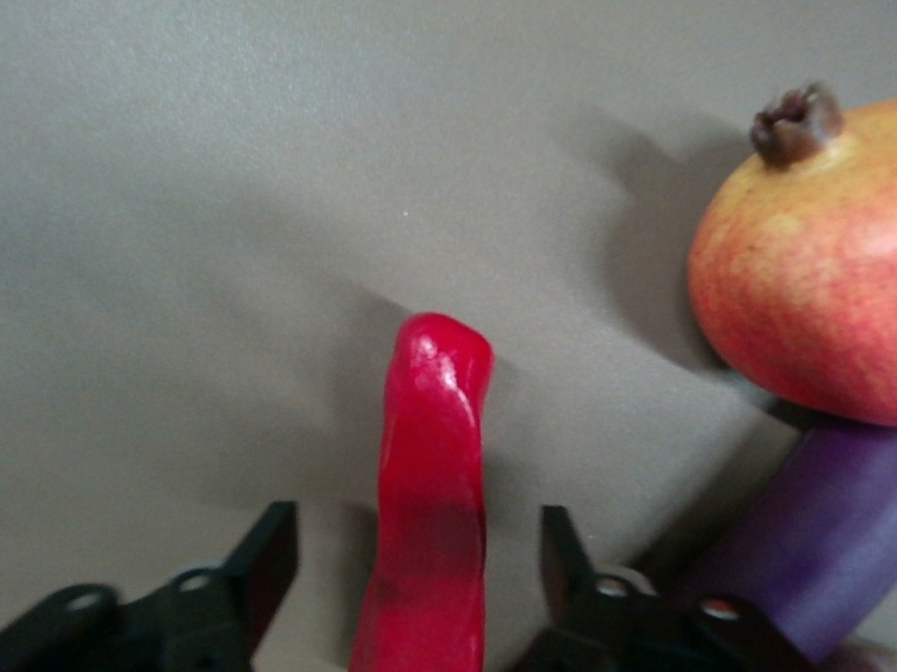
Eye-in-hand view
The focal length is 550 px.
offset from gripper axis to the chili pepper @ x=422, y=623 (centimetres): right by 0.3, down by 0.8
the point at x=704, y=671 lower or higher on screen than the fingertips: lower
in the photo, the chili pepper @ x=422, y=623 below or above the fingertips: below
